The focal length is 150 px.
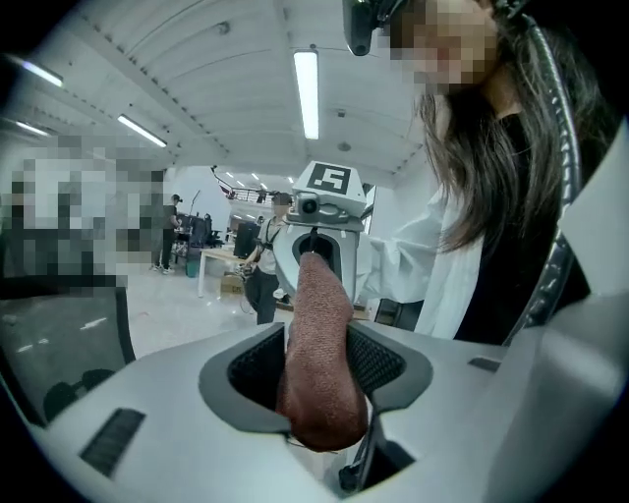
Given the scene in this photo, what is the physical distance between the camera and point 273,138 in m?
2.354

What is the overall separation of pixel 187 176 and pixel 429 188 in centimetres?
574.8

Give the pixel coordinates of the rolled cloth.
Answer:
[319,334]

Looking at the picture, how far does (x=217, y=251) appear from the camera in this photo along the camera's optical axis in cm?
213.6

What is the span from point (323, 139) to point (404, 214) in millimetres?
2050

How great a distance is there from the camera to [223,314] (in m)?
1.798

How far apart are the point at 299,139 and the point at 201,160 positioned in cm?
284.6

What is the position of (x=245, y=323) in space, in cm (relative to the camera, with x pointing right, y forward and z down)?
(-92.3, 175.3, 97.0)

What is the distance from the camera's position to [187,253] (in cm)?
273.0

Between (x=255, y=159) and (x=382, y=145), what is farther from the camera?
(x=255, y=159)

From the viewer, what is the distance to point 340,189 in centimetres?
16.8

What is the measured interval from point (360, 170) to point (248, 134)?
2432 mm

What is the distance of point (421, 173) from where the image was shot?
80.97 inches

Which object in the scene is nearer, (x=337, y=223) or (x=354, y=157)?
(x=337, y=223)

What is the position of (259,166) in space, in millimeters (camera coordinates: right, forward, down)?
(-1368, 3295, -2111)

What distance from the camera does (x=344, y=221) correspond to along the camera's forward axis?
16.9cm

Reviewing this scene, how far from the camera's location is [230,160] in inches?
119.41

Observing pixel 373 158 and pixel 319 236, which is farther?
pixel 373 158
